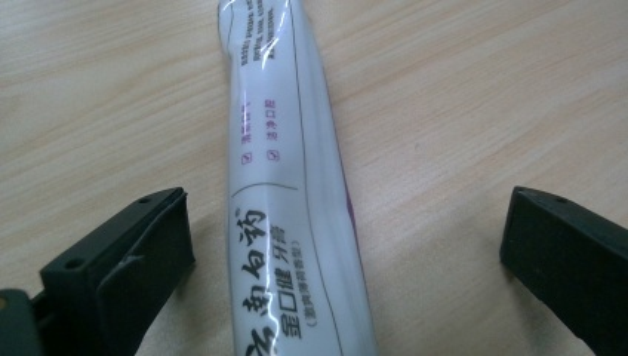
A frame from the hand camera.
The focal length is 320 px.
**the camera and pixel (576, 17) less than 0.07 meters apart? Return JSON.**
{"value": false}

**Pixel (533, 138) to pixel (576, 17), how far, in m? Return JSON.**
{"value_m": 0.080}

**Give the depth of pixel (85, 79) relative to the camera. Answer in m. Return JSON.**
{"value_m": 0.136}

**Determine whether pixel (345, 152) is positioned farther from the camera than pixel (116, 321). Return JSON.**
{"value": true}

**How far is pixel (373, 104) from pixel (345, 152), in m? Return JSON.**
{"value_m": 0.026}

